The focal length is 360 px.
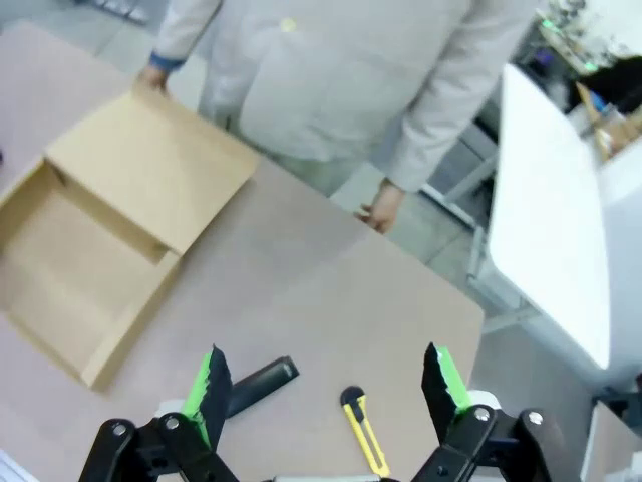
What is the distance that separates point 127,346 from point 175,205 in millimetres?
180

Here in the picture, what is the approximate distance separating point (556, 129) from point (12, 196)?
162.2 centimetres

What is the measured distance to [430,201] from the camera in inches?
72.15

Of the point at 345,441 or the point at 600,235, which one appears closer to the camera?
the point at 345,441

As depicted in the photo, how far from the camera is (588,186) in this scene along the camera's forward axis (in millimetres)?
1104

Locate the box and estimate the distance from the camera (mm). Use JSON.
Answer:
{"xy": [151, 166], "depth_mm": 420}

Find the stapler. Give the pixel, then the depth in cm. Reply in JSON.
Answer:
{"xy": [259, 383], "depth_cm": 40.2}

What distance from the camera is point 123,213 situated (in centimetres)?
37.5

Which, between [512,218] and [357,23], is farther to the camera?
[512,218]

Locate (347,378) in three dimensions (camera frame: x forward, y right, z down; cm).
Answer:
(49.0, 3.8, 17.8)

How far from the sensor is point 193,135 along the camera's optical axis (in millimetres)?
476

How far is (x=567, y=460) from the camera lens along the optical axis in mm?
64

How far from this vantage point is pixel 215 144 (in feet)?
1.59

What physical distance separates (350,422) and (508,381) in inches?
59.07

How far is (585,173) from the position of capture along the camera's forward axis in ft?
3.76

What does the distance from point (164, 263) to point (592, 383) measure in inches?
103.20

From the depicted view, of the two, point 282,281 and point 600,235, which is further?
point 600,235

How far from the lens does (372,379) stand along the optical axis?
1.648 ft

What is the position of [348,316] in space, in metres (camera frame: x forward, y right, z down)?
(0.528, 0.041, 0.097)
